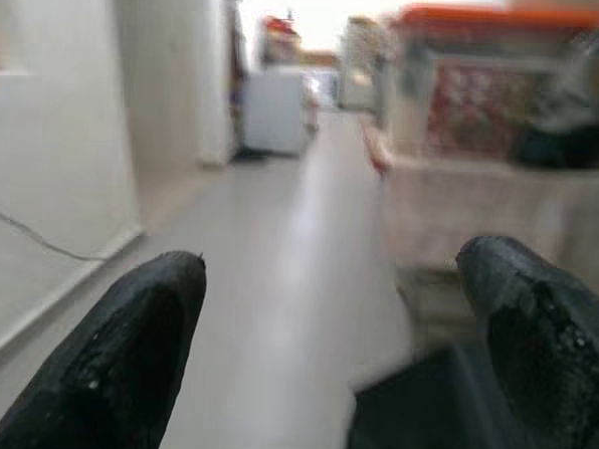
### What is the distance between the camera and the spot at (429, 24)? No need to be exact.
Maybe 77 centimetres.

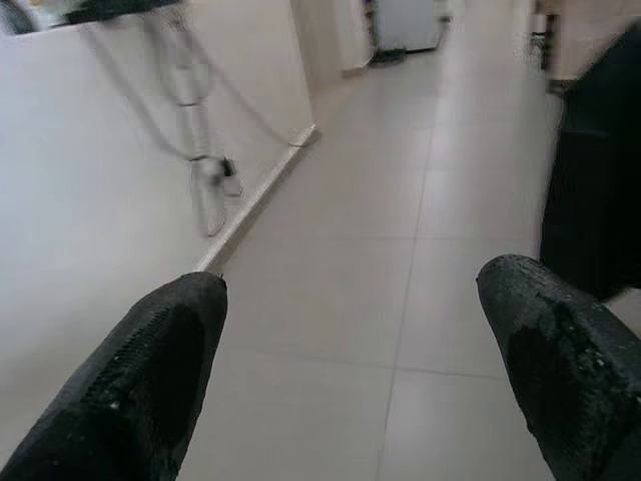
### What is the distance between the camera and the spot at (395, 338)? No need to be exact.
Maybe 107 centimetres.

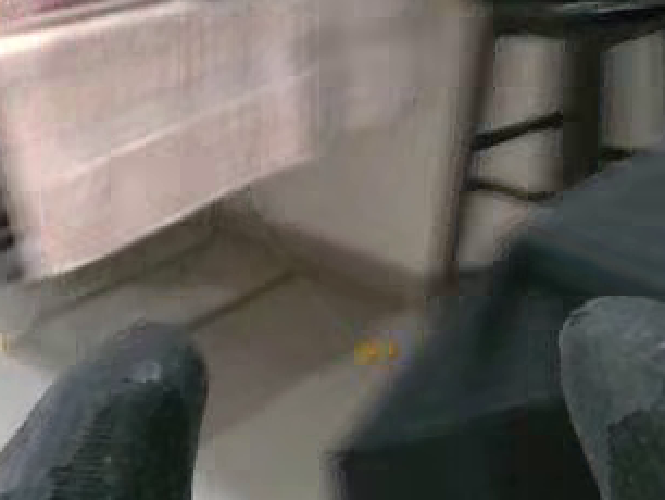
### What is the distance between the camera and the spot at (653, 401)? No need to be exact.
Maybe 8 centimetres.

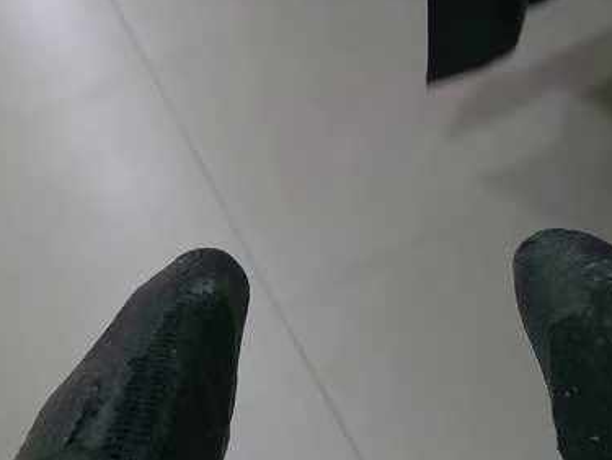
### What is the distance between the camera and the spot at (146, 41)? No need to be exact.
Maybe 120 centimetres.

